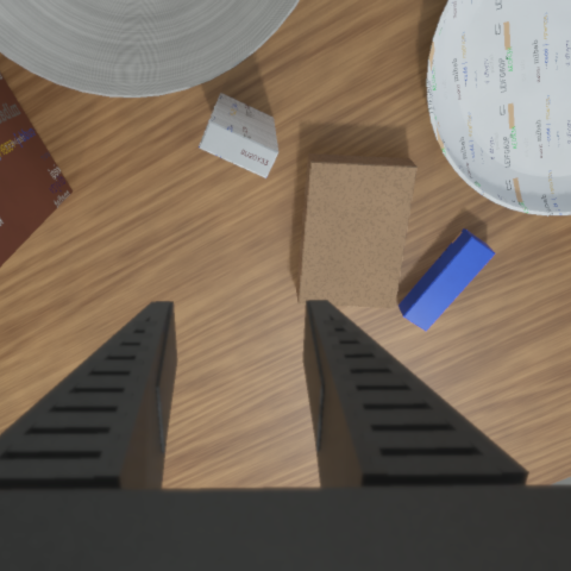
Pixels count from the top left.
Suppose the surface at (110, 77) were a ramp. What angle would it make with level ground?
48 deg

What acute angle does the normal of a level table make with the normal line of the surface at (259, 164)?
0 deg

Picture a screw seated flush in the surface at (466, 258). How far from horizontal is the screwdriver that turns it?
90 deg

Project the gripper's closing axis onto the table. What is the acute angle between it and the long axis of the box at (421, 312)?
56 deg

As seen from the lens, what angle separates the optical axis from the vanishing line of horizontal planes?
66 deg

